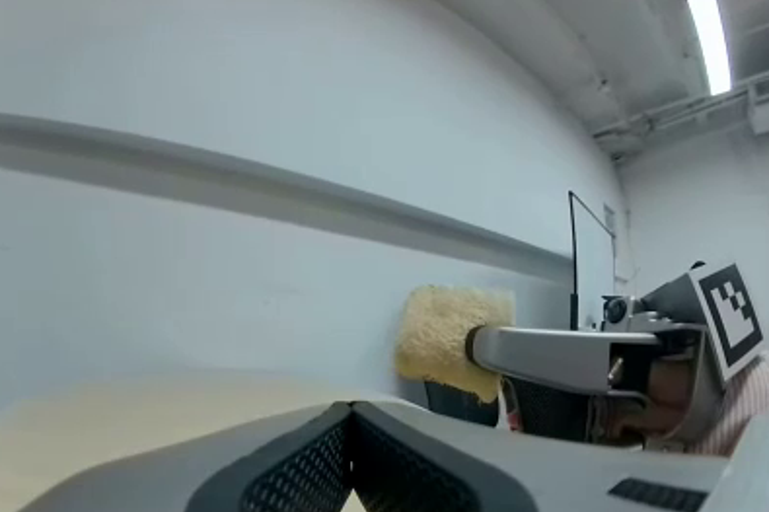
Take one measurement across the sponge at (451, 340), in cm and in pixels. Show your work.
Actual size ≈ 6.0 cm
Edges: (443, 384), (462, 287)
Apparent size = √((462 - 443)² + (384 - 287)²) = 99 px
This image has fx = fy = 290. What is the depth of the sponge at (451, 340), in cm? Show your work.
Distance = focal length × actual size / apparent size = 290 × 6.0 / 99 = 17.6 cm
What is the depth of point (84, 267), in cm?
73.4
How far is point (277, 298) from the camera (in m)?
1.013
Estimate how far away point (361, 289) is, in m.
1.164
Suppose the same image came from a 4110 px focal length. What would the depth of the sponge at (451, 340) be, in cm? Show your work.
Distance = focal length × actual size / apparent size = 4110 × 6.0 / 99 = 249.1 cm
